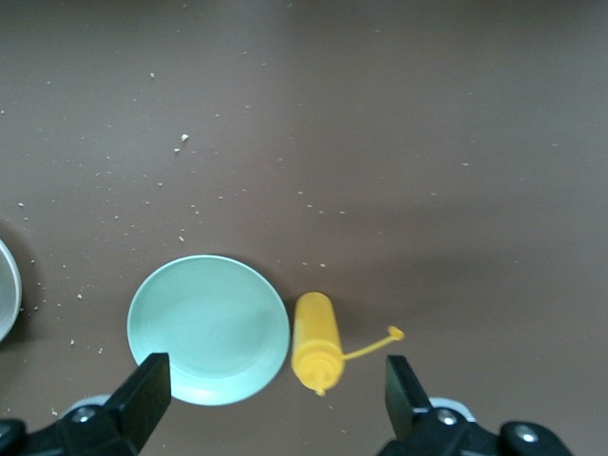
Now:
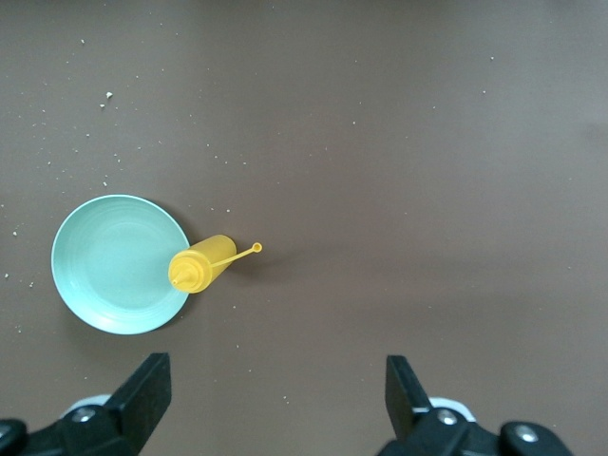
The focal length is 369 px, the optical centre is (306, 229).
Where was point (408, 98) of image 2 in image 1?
[526, 135]
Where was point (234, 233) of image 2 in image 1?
[329, 289]
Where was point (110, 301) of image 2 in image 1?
[191, 367]
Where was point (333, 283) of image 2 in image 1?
[437, 338]
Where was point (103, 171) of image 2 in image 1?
[179, 224]
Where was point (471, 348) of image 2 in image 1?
[581, 400]
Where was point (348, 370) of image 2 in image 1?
hidden
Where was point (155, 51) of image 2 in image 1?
[238, 85]
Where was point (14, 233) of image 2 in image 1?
[79, 296]
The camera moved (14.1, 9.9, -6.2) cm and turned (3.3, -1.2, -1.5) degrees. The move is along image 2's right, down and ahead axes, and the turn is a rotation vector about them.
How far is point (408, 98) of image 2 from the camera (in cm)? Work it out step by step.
Same point in image 1: (526, 135)
Lens distortion: small
With the camera's turn undone = (526, 135) rotated by (-3.3, 1.2, 1.5) degrees = (536, 162)
Parallax in x = 536 − 408 = 128 px
Pixels from centre = 536 − 306 = 230 px
Depth = (focal length × move right − pixels from centre × move ahead) / parallax = (369 × 14.1 − 230 × (-6.2)) / 128 = (5202.9 − (-1426)) / 128 = 6628.9 / 128 = 51.8 cm
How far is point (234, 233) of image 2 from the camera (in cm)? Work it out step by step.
Same point in image 1: (329, 289)
Lens distortion: small
With the camera's turn undone = (329, 289) rotated by (-3.3, 1.2, 1.5) degrees = (335, 312)
Parallax in x = 335 − 234 = 101 px
Pixels from centre = 335 − 306 = 29 px
Depth = (focal length × move right − pixels from centre × move ahead) / parallax = (369 × 14.1 − 29 × (-6.2)) / 101 = (5202.9 − (-179.8)) / 101 = 5382.7 / 101 = 53.3 cm
